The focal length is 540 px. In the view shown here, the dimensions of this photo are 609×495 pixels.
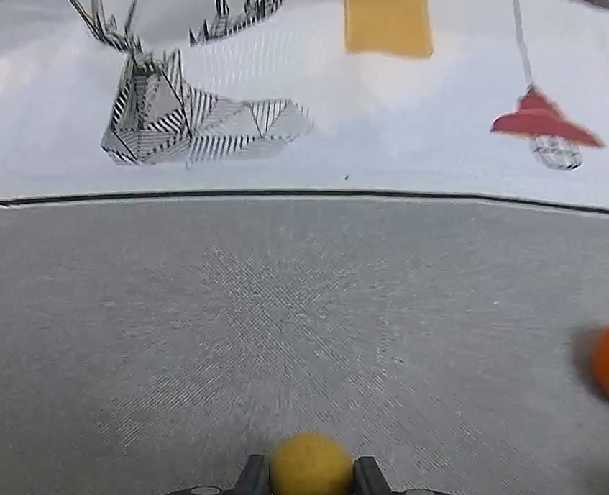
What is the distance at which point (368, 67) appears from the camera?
1.111ft

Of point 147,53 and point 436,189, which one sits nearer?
point 436,189

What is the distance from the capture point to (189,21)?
0.34 meters

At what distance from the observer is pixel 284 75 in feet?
1.10

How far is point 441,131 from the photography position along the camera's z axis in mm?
307

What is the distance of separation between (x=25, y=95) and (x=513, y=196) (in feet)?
1.06

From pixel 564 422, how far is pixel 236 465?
5.42 inches

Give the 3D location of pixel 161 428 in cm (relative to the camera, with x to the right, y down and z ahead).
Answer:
(-5.8, 7.0, 19.9)

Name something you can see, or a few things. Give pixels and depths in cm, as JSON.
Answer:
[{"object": "small round yellow fruit", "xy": [311, 486], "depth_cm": 12.2}]

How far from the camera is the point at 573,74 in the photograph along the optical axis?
0.34 meters

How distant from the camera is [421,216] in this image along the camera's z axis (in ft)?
0.88

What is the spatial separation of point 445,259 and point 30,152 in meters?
0.25

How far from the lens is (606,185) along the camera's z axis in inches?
11.38

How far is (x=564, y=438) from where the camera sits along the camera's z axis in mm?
194

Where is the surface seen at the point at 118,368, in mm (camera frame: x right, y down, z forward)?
(-80, 50, 215)

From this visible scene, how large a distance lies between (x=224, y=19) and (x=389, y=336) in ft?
0.81

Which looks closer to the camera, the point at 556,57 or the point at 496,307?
the point at 496,307
